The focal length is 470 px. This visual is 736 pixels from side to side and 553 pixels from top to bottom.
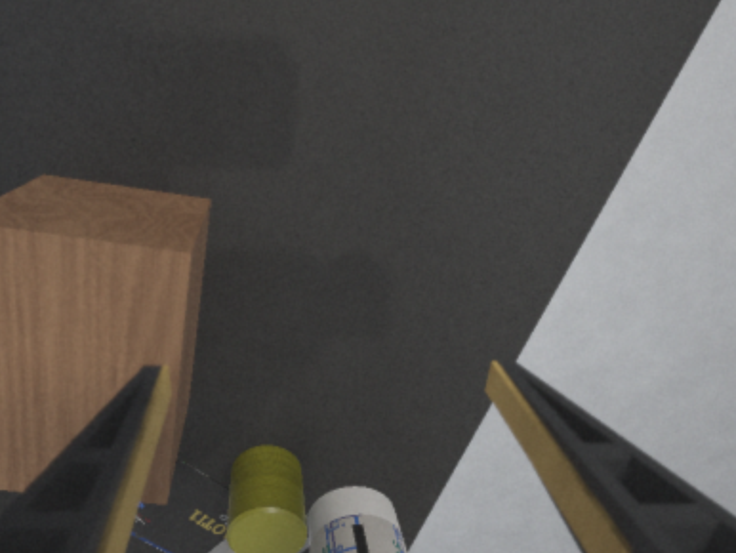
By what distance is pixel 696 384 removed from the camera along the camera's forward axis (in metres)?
1.207

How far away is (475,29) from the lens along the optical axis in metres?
0.155

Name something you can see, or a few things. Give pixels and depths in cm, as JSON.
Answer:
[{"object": "card", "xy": [199, 531], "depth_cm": 22.3}, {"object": "block", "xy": [77, 315], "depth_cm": 11.2}, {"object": "cylinder", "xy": [265, 506], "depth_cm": 17.9}]

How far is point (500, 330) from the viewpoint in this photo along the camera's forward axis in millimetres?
207

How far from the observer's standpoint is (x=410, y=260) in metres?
0.184

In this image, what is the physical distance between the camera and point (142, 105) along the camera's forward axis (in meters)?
0.140

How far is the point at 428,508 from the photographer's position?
244 mm

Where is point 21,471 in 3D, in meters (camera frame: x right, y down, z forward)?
(-0.108, 0.061, 0.129)

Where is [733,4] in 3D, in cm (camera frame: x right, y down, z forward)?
(55.3, -43.0, 85.7)

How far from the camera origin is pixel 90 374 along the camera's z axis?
0.120 metres

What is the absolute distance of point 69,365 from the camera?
0.387ft
